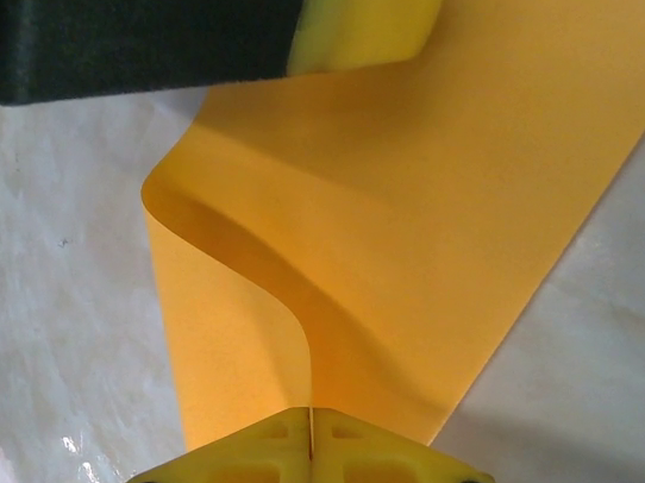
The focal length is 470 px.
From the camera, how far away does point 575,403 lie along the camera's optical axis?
0.080 metres

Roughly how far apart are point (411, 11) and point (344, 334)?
2.60 inches

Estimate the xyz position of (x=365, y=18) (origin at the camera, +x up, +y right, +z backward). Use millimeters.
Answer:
(32, 6, -68)

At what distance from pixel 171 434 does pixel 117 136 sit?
102mm

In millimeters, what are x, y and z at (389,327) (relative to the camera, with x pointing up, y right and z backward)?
(-18, 14, -100)

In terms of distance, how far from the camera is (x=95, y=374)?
17.1 cm

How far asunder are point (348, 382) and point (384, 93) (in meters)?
0.064

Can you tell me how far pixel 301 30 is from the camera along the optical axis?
61 mm

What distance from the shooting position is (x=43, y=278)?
0.641 feet

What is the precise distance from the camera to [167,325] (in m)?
0.144

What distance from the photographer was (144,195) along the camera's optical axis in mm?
149

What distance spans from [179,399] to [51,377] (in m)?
0.088

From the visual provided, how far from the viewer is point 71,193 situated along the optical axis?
7.09 inches

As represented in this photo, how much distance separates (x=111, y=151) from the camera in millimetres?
163

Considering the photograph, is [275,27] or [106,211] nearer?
[275,27]

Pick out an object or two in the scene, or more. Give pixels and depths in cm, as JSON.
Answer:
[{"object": "orange-yellow paper sheet", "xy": [436, 226], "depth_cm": 9.4}]

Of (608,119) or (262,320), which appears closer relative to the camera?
(608,119)

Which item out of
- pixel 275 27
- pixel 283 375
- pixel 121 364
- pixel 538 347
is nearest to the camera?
pixel 275 27
